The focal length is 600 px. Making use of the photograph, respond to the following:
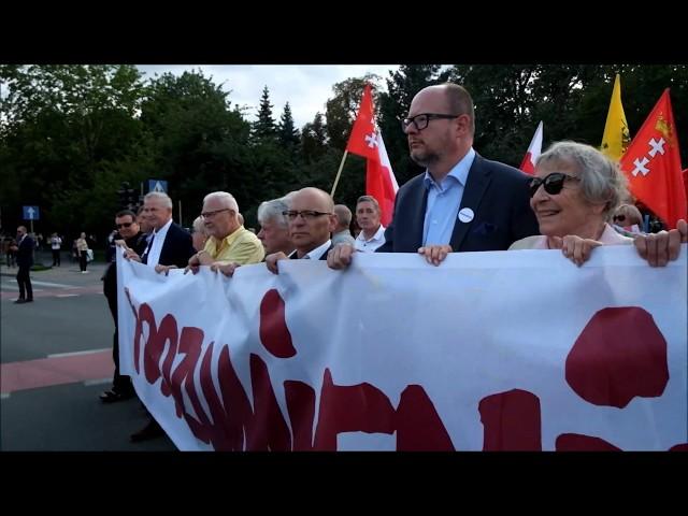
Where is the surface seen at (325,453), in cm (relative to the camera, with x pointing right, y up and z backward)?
(-7, -69, -211)

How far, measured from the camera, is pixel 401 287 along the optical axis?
6.74ft

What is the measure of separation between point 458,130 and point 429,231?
46cm

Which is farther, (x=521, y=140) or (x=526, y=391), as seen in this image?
(x=521, y=140)

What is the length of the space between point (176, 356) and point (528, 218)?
6.66 feet

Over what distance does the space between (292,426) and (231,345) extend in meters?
0.54

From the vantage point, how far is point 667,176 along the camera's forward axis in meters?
5.51

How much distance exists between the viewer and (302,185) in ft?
104

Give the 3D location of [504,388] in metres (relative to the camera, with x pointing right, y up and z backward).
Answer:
(0.48, -0.39, -1.79)

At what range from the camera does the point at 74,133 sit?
40438mm

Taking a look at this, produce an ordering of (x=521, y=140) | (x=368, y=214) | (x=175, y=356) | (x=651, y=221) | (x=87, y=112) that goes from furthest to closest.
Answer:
(x=87, y=112) → (x=521, y=140) → (x=651, y=221) → (x=368, y=214) → (x=175, y=356)

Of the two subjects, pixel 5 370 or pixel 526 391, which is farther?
pixel 5 370

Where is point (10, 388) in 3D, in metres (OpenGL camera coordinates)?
(-3.33, -1.30, -5.95)

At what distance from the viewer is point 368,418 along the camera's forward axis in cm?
207

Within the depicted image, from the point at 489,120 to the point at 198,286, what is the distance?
2741 cm

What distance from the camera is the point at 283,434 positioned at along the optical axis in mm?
2420

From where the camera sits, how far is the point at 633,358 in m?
1.62

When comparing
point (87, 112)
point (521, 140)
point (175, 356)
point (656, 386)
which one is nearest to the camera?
point (656, 386)

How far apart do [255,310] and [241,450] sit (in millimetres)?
630

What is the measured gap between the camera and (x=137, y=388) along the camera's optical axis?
169 inches

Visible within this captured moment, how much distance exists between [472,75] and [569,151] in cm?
2744

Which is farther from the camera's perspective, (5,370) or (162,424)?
(5,370)

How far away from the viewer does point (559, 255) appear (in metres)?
1.79
